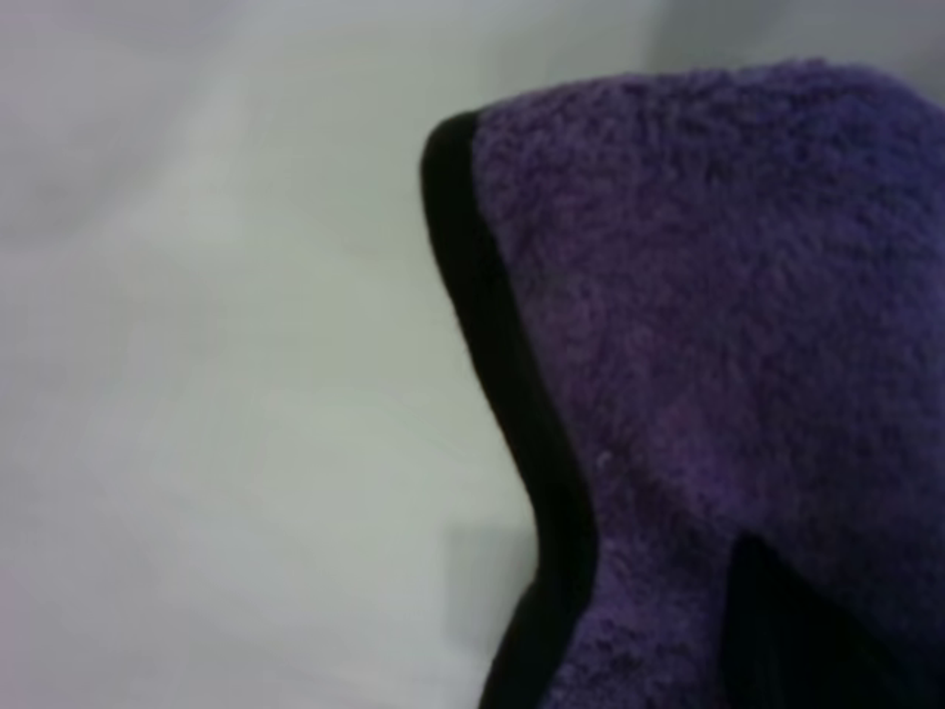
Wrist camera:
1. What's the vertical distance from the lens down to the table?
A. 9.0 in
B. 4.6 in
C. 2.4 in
B.
